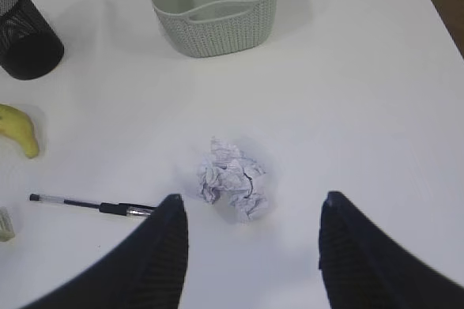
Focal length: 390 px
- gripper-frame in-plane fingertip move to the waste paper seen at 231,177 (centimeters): 1.5 left, 13.2 down
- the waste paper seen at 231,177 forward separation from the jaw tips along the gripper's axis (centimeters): 22.2
